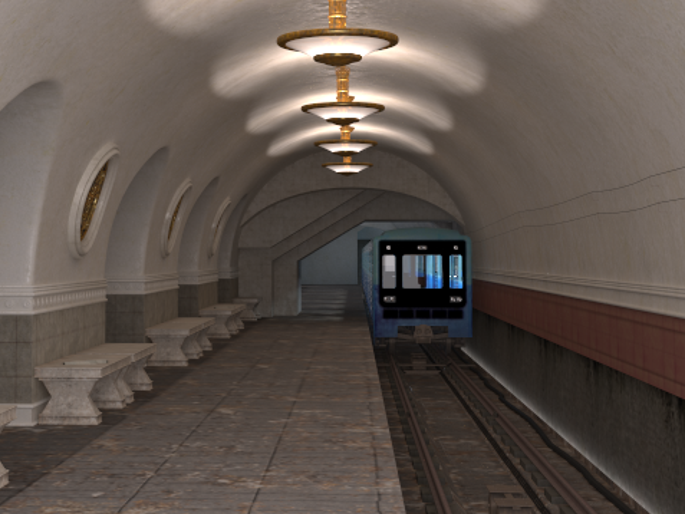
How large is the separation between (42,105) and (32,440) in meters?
2.74

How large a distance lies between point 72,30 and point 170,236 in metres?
10.1

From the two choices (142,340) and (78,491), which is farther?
(142,340)

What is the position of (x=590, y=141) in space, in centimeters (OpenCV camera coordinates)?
(246, -115, 1281)

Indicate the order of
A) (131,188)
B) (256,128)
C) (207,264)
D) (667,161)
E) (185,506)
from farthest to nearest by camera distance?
1. (207,264)
2. (256,128)
3. (131,188)
4. (667,161)
5. (185,506)

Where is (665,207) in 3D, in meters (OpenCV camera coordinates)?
(2.74, -0.43, 11.06)

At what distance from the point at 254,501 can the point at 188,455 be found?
6.07 ft

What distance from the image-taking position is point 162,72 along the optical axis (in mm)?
12514

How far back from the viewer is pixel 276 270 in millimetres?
32143

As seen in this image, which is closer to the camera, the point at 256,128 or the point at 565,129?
the point at 565,129

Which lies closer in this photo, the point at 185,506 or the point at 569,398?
the point at 185,506

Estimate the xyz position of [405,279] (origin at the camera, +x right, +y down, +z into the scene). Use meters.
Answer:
(1.38, 0.48, 28.27)

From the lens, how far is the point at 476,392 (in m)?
22.8

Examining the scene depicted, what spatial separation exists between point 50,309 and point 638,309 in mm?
5585

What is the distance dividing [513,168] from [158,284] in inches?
212

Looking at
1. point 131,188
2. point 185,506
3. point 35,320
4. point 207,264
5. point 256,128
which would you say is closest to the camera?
point 185,506

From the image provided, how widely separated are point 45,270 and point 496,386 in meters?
14.7

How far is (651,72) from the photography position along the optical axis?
377 inches

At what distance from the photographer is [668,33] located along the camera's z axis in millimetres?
8650

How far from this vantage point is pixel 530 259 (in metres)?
20.0

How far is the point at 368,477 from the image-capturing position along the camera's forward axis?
8.72 metres

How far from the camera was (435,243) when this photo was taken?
28237 mm

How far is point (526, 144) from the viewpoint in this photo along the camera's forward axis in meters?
16.2
